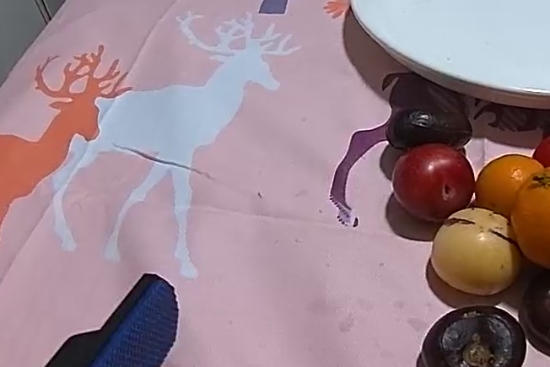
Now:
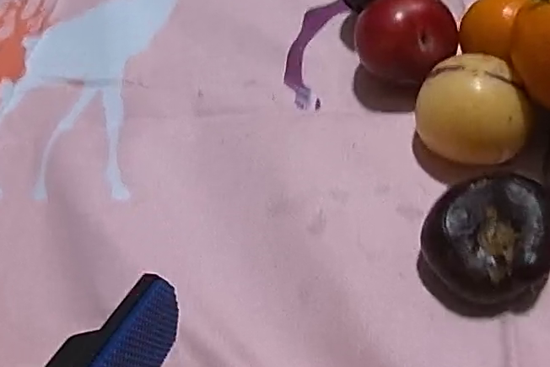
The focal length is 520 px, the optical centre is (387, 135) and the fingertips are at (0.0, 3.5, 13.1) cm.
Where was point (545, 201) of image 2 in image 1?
[516, 334]
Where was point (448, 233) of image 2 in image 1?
[442, 347]
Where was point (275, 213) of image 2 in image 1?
[314, 309]
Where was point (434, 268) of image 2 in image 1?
out of view
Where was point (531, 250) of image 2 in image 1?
out of view
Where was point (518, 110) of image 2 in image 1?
[509, 260]
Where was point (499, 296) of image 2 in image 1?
out of view
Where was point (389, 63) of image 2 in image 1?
[417, 204]
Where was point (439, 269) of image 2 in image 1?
out of view
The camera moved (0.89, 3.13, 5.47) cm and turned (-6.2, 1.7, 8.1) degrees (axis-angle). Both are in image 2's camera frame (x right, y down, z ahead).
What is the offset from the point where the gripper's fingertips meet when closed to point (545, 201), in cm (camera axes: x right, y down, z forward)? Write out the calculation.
In image 1: (516, 334)
Lens distortion: too large to triangulate
Depth ≈ 14.7 cm
Right of the camera = (x − centre x) × depth ÷ focal length = (545 − 387) × 14.7 ÷ 520 = 4.5 cm
Down from the camera = (y − centre y) × depth ÷ focal length = (201 − 135) × 14.7 ÷ 520 = 1.9 cm
From the fingertips = (right, down, depth) − fingertips = (4.5, 1.9, 14.7) − (0.0, 3.5, 13.1) = (4.5, -1.6, 1.6) cm
Between the fingers? no
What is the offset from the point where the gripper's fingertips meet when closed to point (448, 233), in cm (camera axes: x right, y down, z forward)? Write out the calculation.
In image 1: (442, 347)
Lens distortion: too large to triangulate
Depth ≈ 14.4 cm
Right of the camera = (x − centre x) × depth ÷ focal length = (448 − 387) × 14.4 ÷ 520 = 1.7 cm
Down from the camera = (y − centre y) × depth ÷ focal length = (233 − 135) × 14.4 ÷ 520 = 2.7 cm
From the fingertips = (right, down, depth) − fingertips = (1.7, 2.7, 14.4) − (0.0, 3.5, 13.1) = (1.7, -0.8, 1.3) cm
Between the fingers? maybe
